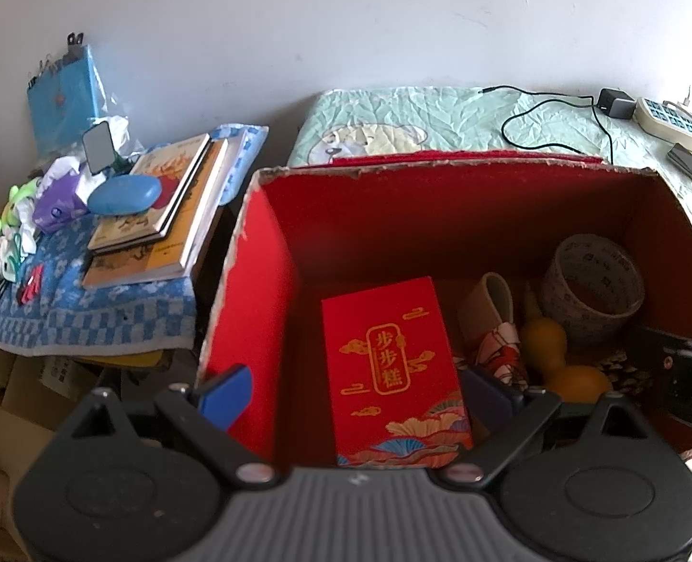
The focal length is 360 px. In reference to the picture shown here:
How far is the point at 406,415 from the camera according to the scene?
7.90 inches

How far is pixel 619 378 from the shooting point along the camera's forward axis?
0.609ft

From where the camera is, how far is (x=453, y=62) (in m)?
0.483

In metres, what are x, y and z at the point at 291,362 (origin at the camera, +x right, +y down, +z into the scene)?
(-0.042, 0.063, 0.268)

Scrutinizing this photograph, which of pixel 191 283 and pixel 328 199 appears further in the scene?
pixel 191 283

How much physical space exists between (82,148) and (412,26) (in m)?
0.613

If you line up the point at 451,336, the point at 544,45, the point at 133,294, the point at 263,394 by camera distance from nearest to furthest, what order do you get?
the point at 263,394
the point at 451,336
the point at 133,294
the point at 544,45

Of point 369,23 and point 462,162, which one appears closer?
point 462,162

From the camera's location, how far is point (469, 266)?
0.285m

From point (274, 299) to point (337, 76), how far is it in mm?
462

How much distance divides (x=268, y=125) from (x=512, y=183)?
0.538 m

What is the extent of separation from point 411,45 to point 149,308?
1.738 ft

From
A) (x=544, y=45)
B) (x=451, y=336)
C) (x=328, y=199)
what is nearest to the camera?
(x=328, y=199)

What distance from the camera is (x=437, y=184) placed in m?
0.217

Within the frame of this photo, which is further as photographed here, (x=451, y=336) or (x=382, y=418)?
(x=451, y=336)

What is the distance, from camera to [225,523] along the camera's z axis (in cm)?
4.5

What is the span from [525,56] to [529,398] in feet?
1.930

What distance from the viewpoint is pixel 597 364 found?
211mm

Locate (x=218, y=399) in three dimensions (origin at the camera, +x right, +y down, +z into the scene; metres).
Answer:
(-0.042, 0.039, 0.108)

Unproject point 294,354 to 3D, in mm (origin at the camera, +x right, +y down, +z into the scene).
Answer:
(-41, 58, 275)

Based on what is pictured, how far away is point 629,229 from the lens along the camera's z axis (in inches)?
8.77

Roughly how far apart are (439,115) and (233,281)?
420 mm

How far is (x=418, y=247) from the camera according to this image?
10.65 inches
